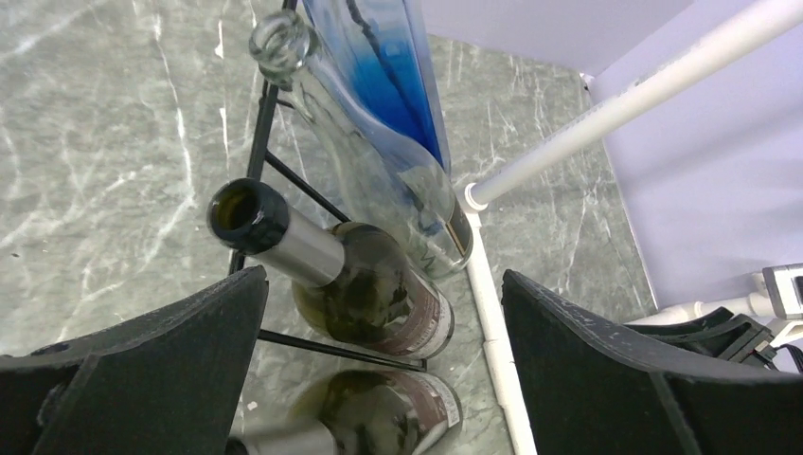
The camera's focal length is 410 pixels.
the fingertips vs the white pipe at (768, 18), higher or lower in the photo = lower
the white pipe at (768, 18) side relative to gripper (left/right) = right
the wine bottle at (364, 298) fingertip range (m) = 0.077
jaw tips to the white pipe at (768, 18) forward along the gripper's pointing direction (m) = 0.160
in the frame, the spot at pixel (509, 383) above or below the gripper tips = below
